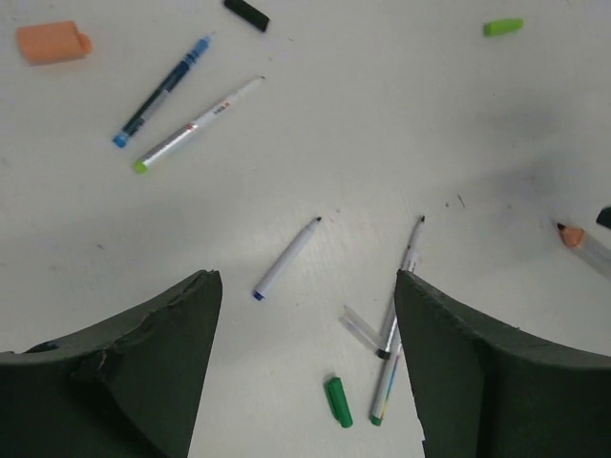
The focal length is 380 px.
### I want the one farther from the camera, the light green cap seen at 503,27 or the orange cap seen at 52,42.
the light green cap

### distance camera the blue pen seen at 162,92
293 mm

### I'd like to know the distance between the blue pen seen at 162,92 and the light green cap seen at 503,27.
337 mm

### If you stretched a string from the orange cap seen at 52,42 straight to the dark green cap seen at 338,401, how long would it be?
354 mm

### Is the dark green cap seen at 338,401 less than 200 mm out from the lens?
no

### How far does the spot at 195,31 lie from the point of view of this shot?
310 mm

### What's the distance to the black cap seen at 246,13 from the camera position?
314 mm

